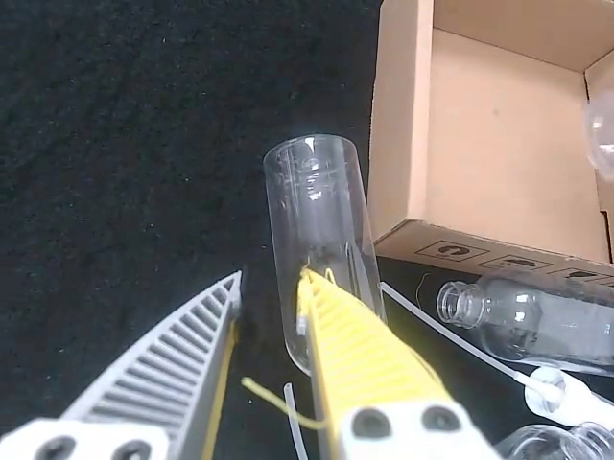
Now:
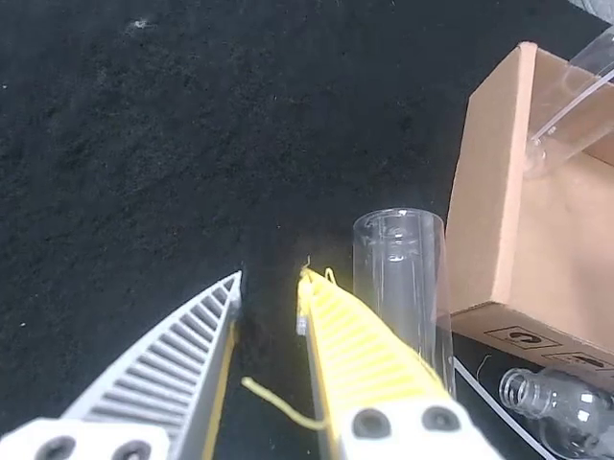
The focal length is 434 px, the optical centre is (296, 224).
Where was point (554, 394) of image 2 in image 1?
[487, 300]
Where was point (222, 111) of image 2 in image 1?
[103, 63]
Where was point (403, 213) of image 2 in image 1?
[310, 140]
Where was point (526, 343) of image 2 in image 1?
[457, 256]
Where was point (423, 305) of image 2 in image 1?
[343, 235]
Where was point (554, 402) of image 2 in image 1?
[489, 308]
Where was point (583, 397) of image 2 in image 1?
[518, 298]
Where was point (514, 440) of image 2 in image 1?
[459, 352]
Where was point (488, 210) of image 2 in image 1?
[402, 125]
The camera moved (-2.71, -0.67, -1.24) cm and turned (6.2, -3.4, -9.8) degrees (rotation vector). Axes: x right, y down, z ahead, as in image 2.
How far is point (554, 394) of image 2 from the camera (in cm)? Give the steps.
Match in image 1: (487, 300)
Lens distortion: small
Corrected for the turn = (487, 300) rotated by (-6.2, 3.4, 9.8) degrees = (504, 388)
Parallax in x = 504 - 554 = -50 px
Pixels from centre = 504 - 296 = 208 px
Depth = (focal length * move right - pixels from centre * move ahead) / parallax = (434 * (-2.71) - 208 * (-1.24)) / (-50) = (-1176.14 - (-257.92)) / (-50) = -918.22 / (-50) = 18.4 cm
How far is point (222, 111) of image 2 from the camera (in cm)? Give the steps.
Match in image 1: (103, 63)
Lens distortion: small
Corrected for the turn = (103, 63) rotated by (-6.2, 3.4, 9.8) degrees = (164, 91)
Parallax in x = 164 - 222 = -58 px
Pixels from centre = 164 - 296 = -132 px
Depth = (focal length * move right - pixels from centre * move ahead) / parallax = (434 * (-2.71) - (-132) * (-1.24)) / (-58) = (-1176.14 - 163.68) / (-58) = -1339.82 / (-58) = 23.1 cm
